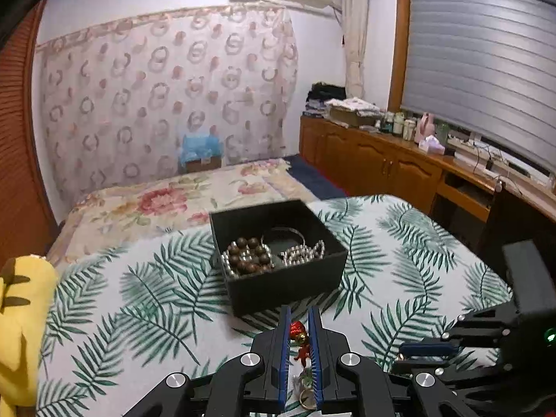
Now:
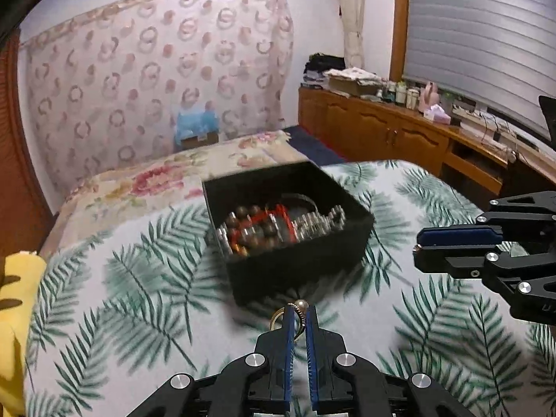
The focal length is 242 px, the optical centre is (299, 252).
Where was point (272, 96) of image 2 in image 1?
[275, 124]
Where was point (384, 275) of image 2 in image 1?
[357, 298]
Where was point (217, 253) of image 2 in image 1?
[220, 274]
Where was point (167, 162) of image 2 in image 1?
[172, 184]
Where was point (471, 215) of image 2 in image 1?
[447, 245]
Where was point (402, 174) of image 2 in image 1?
[386, 208]
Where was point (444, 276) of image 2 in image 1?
[412, 300]
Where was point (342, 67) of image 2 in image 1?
[343, 96]
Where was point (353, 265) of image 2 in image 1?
[331, 289]
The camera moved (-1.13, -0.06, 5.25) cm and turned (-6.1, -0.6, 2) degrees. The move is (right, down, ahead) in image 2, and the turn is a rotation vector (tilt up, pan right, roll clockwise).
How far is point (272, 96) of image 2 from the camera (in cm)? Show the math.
Match in image 1: (275, 124)
Lens distortion: too large to triangulate
Depth ~ 180.6 cm
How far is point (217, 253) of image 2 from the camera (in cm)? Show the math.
Match in image 1: (220, 274)
Lens distortion: small
With the camera's turn undone = (220, 274) rotated by (6.1, 0.6, -2) degrees = (224, 251)
Disparity in x = 224 - 217 = 7 px, too small to triangulate
Depth ~ 23.6 cm
